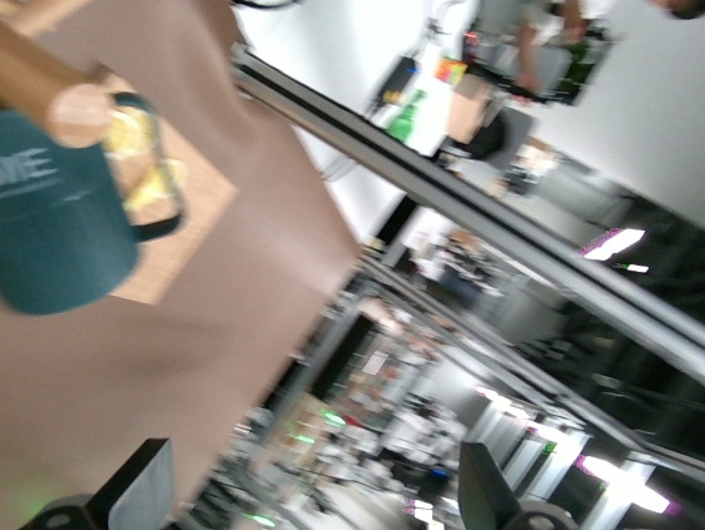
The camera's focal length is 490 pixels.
Question: Of the spot at pixel (296, 290) and the spot at pixel (138, 317), which has the smaller depth?
Answer: That's the spot at pixel (138, 317).

Question: how far away is the spot at pixel (192, 103) from the camera in this shot
I need it in mm. A rough figure will do.
Answer: Roughly 636 mm.

Question: nearer the camera? the spot at pixel (6, 241) or the spot at pixel (326, 70)
Answer: The spot at pixel (6, 241) is closest.

Question: Depth-wise, which is further back, the spot at pixel (418, 82) or the spot at pixel (31, 416)?
Answer: The spot at pixel (418, 82) is further.

Question: Straight-line distance, the spot at pixel (138, 317) to the spot at pixel (192, 103)? I need it in mm. A rough figure will do.
Answer: Somewhere around 375 mm.

